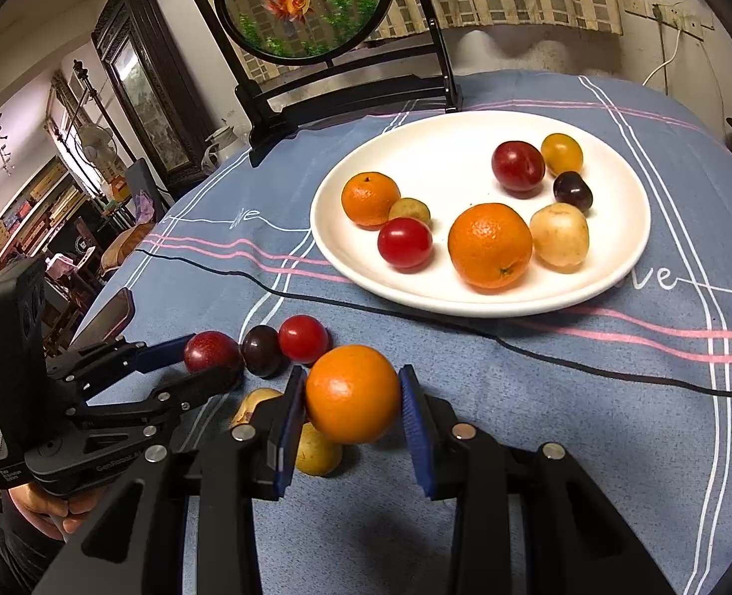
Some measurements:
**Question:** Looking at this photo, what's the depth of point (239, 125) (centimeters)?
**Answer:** That's 132.1 cm.

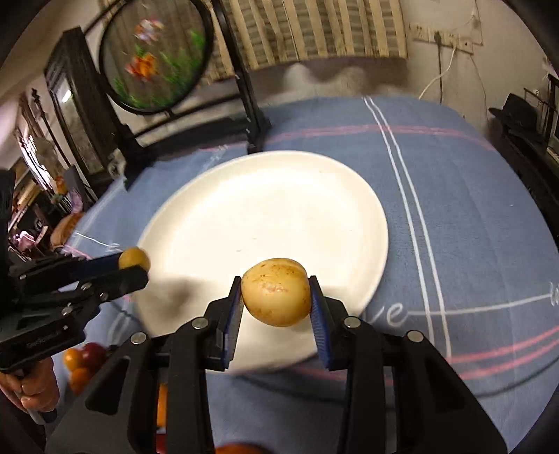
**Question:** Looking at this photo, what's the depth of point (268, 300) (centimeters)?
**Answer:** That's 9.3 cm.

